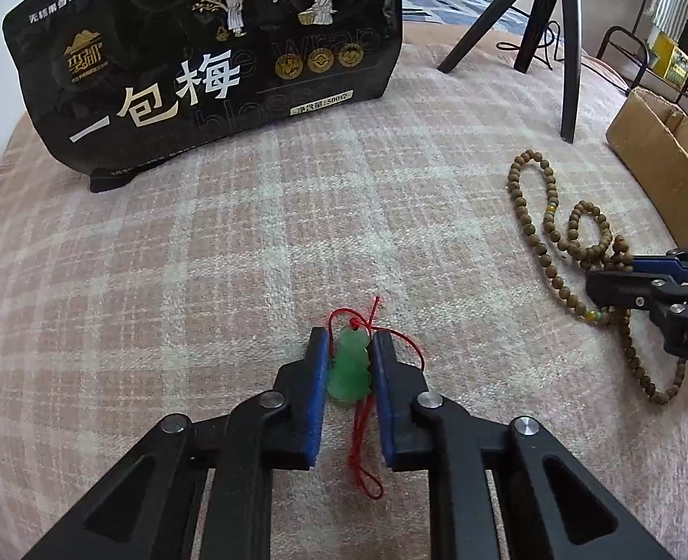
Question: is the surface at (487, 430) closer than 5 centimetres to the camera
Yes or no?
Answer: No

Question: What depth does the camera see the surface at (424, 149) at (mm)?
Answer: 180 millimetres

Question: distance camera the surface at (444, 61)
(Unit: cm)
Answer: 24.3 centimetres

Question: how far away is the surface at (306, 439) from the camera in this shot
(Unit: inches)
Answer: 2.8 inches

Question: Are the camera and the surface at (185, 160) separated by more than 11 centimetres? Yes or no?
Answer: Yes

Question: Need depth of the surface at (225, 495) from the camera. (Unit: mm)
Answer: 48 millimetres

